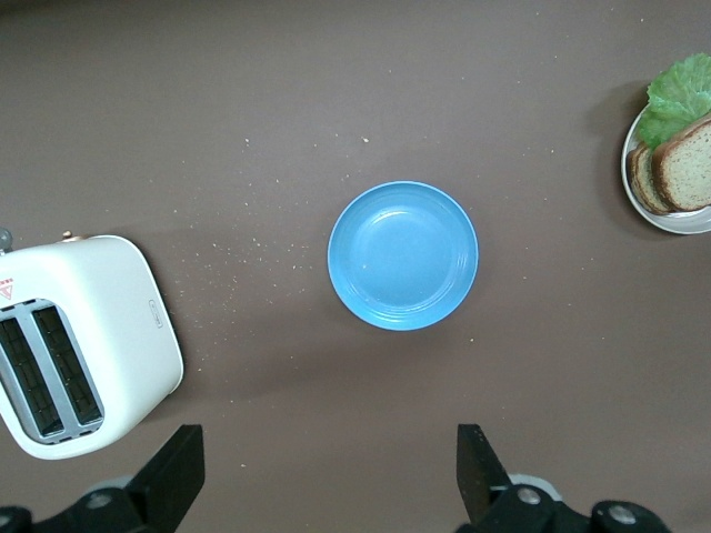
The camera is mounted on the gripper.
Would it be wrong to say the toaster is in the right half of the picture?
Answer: yes
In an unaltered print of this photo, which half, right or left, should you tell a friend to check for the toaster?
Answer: left
